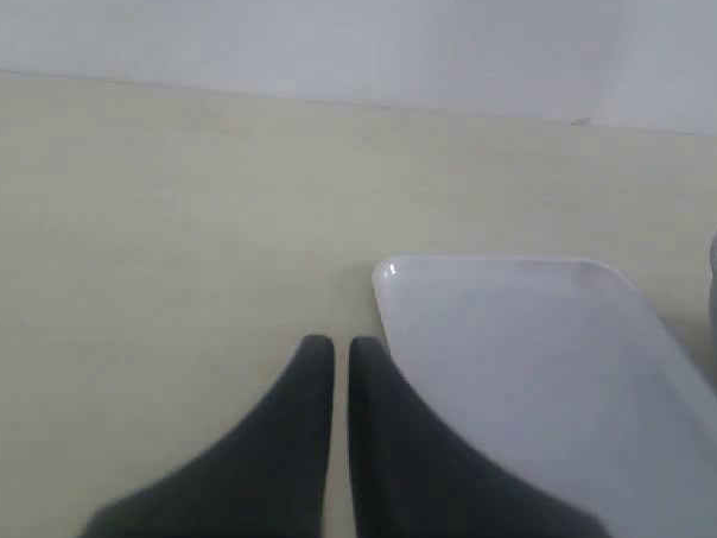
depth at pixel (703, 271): 47.7 centimetres
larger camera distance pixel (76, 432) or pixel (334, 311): Pixel (334, 311)
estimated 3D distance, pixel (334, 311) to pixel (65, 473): 17.5 centimetres
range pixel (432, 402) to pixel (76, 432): 18.5 centimetres
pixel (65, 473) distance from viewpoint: 27.4 centimetres
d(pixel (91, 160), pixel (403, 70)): 33.5 centimetres
